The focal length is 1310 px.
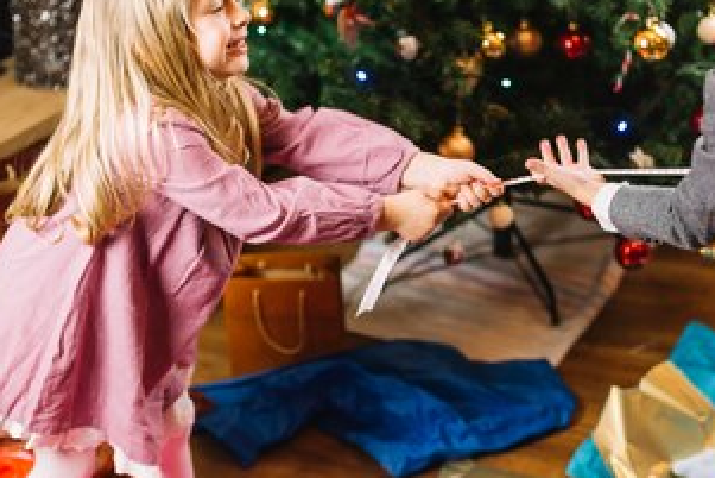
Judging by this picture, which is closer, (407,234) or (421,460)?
(407,234)

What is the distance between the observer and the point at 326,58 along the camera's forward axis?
2589 mm

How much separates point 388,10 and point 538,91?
17.1 inches

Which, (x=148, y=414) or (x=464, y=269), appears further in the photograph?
(x=464, y=269)

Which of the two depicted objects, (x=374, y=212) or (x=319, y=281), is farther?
(x=319, y=281)

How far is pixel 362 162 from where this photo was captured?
2039 millimetres

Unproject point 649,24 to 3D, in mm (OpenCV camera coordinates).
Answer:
(529, -386, 2399)

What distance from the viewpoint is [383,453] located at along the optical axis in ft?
8.06

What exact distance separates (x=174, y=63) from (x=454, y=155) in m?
0.85

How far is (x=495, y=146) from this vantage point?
2646 millimetres

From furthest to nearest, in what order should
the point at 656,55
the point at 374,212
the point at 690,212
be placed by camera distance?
the point at 656,55
the point at 374,212
the point at 690,212

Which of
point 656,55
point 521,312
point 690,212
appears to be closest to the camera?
point 690,212

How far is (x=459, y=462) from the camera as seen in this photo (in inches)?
96.8

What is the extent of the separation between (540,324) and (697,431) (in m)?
0.58

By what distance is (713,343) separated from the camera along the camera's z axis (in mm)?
2625

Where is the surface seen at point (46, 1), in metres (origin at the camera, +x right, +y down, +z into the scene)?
(-0.72, -0.55, 3.04)

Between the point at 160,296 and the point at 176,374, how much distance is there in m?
0.15

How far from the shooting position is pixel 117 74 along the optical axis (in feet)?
5.93

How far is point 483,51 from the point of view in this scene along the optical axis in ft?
8.27

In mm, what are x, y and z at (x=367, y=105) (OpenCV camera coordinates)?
(18, -257, 2551)

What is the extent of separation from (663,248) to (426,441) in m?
1.05

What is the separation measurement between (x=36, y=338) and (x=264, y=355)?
0.88m

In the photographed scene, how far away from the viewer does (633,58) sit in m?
2.56
